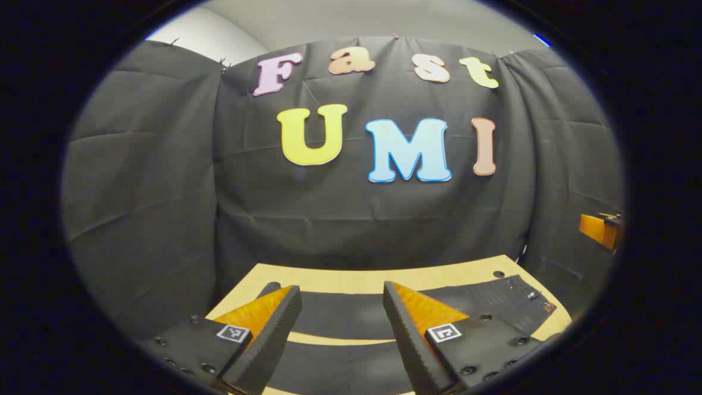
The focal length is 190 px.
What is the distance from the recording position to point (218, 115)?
1.004 meters

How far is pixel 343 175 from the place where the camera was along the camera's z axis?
3.164 ft

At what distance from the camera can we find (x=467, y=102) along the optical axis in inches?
33.37

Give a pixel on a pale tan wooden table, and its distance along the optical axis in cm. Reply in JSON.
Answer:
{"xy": [342, 278], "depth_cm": 65.0}

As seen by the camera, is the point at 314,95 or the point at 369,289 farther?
the point at 314,95

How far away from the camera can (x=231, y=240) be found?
1.066 m

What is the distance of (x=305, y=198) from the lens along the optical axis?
0.985m

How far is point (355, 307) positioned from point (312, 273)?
26.1 cm

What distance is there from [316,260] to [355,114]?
94.3 centimetres

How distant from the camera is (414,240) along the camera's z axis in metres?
0.948

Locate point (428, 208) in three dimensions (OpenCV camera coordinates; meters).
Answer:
(0.403, 0.062, 0.925)

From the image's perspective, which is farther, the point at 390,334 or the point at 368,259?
the point at 368,259

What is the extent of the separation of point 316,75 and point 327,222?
3.338 feet

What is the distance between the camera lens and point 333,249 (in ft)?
3.263

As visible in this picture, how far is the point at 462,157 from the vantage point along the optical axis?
88.3 centimetres

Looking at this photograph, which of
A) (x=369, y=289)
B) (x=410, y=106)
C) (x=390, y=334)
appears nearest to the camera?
(x=390, y=334)

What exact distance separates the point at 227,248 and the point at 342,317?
1.044m

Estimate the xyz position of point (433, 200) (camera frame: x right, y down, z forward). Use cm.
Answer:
(43.2, 1.7, 92.0)
